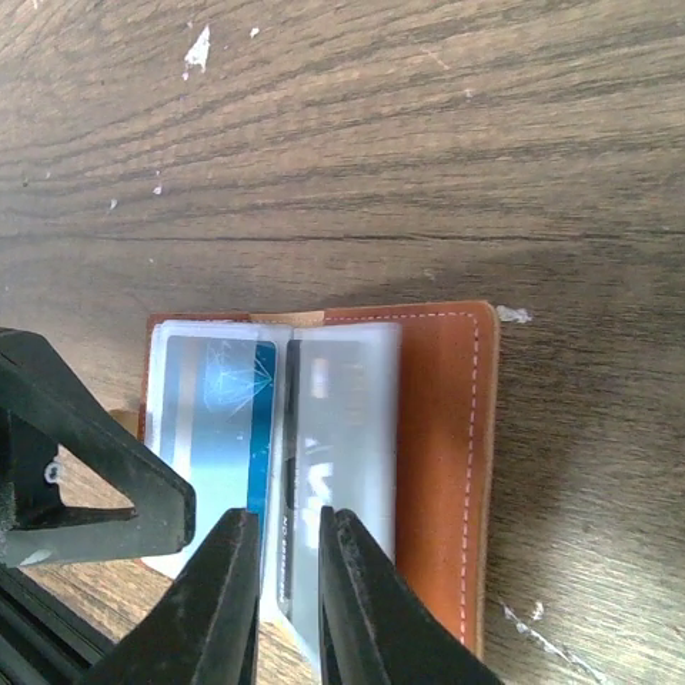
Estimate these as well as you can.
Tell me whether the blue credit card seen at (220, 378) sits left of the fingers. yes
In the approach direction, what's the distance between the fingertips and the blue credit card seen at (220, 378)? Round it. Approximately 4in.
